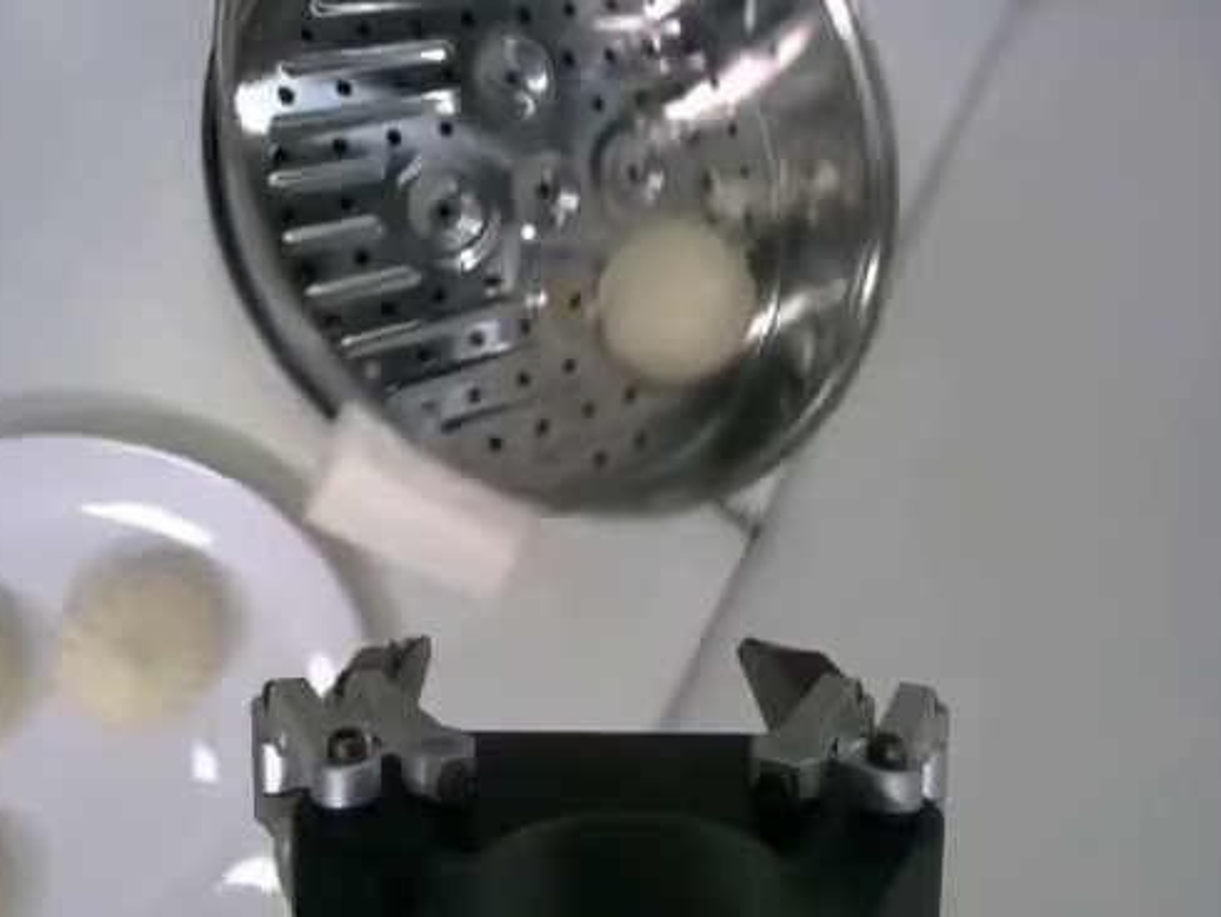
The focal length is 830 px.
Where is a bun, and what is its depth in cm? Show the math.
Position in the image: (676, 300)
Endpoints: (620, 247), (733, 359)
Apparent span = sqrt((733 - 620)**2 + (359 - 247)**2) = 159 px
True span ~ 7.6 cm
Distance = focal length * true span / apparent span = 830 * 7.6 / 159 = 39.7 cm
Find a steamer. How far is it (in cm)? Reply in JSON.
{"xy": [492, 275], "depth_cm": 36.6}
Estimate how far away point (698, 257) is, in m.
0.398
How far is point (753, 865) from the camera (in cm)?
12.9
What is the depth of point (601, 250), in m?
0.388
